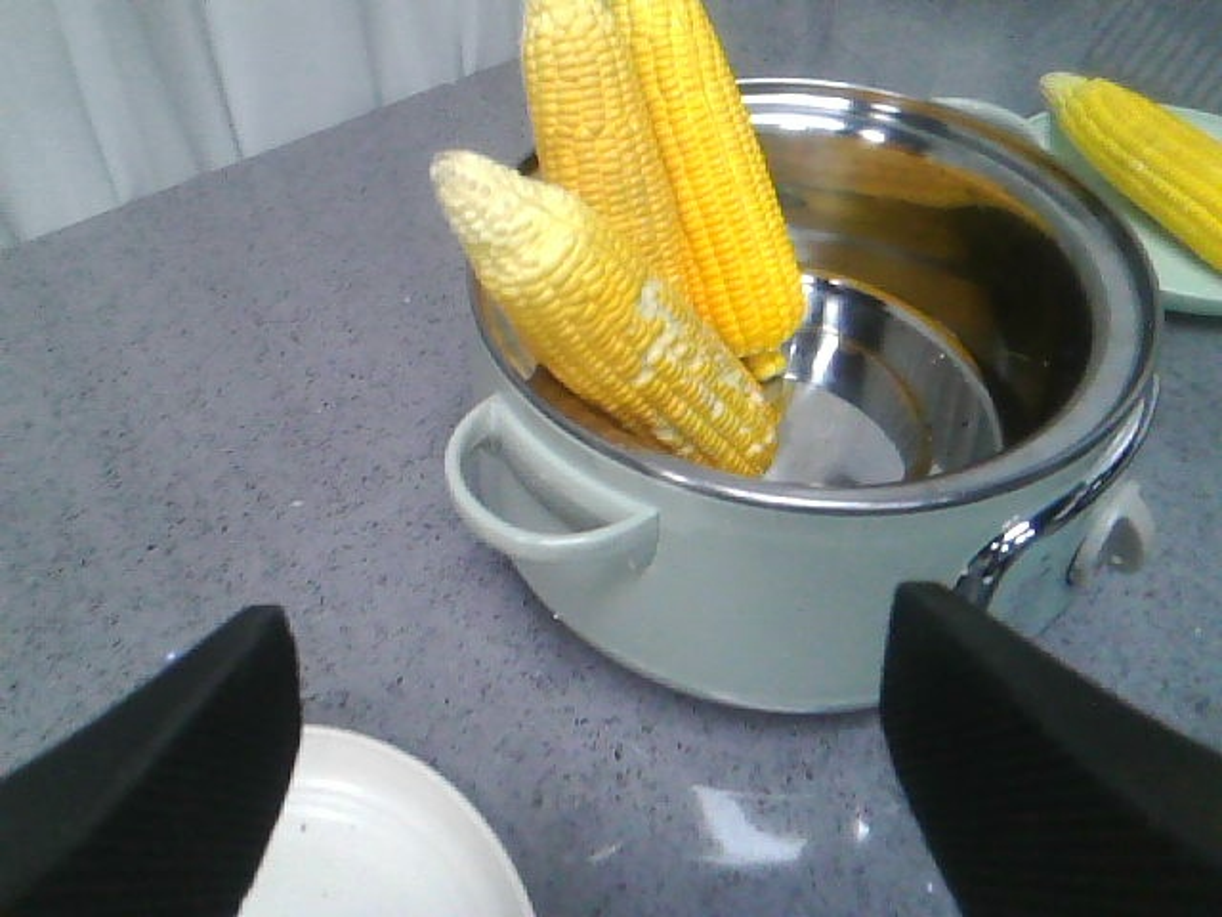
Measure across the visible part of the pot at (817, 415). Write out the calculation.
True size ≈ 24.8 cm
Edges: (552, 613), (1100, 204)
Size in pixels = √((1100 - 552)² + (613 - 204)²) = 684 px
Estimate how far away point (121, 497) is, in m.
0.438
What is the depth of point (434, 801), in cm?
31.3
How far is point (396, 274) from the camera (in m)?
0.552
